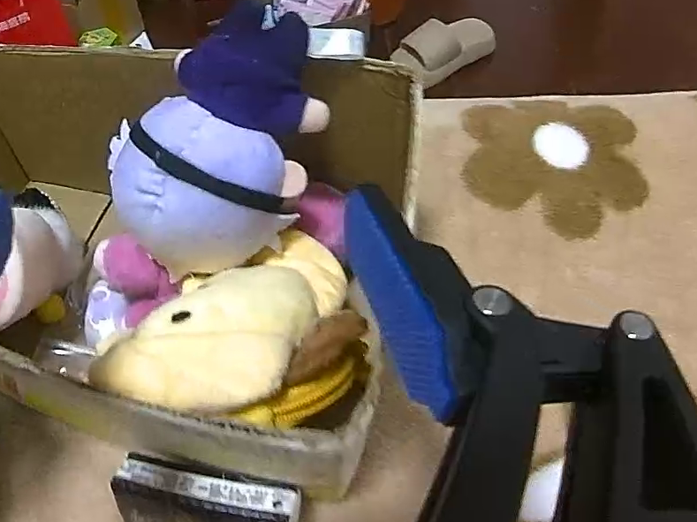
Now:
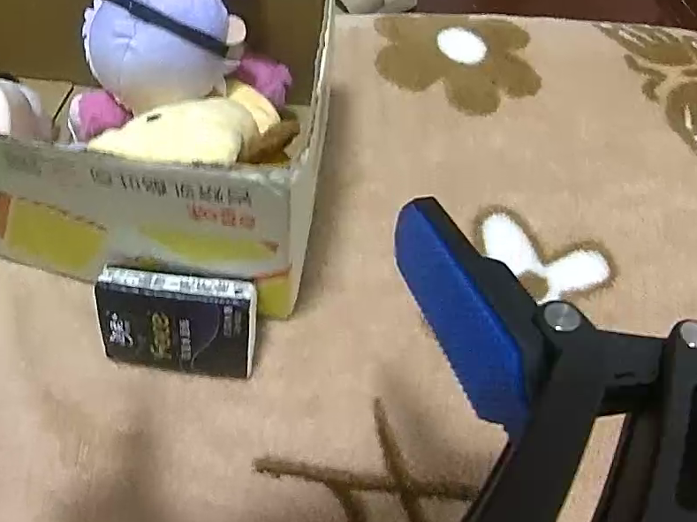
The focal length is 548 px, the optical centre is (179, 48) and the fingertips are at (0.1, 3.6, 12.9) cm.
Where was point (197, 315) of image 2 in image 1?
out of view
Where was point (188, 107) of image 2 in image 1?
[227, 296]
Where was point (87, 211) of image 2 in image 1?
[103, 414]
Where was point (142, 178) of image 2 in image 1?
[162, 422]
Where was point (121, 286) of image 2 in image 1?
[142, 486]
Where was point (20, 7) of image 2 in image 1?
[47, 114]
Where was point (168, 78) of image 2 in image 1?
[205, 242]
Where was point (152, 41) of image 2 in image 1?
[185, 201]
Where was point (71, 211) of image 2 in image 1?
[81, 411]
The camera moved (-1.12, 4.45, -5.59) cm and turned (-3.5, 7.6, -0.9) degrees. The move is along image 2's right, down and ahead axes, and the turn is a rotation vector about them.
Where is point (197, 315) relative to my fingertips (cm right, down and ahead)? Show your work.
Match in image 1: out of view, so can't triangulate
Depth by eye: about 19.3 cm
Right of the camera: about 0.7 cm
Down from the camera: about 10.3 cm
Offset = (right, down, depth) - fingertips = (0.7, 10.3, 19.3) - (0.1, 3.6, 12.9) = (0.6, 6.7, 6.4) cm
If I closed now, would that point be between the fingertips? no
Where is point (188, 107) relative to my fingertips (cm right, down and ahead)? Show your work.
Match in image 1: (227, 296)
Lens distortion: too large to triangulate
Depth by eye: about 21.5 cm
Right of the camera = (x - centre x) * depth / focal length = (188 - 179) * 21.5 / 548 = 0.4 cm
Down from the camera = (y - centre y) * depth / focal length = (107 - 48) * 21.5 / 548 = 2.3 cm
Offset = (right, down, depth) - fingertips = (0.4, 2.3, 21.5) - (0.1, 3.6, 12.9) = (0.3, -1.3, 8.6) cm
If I closed now, would that point be between the fingertips? no
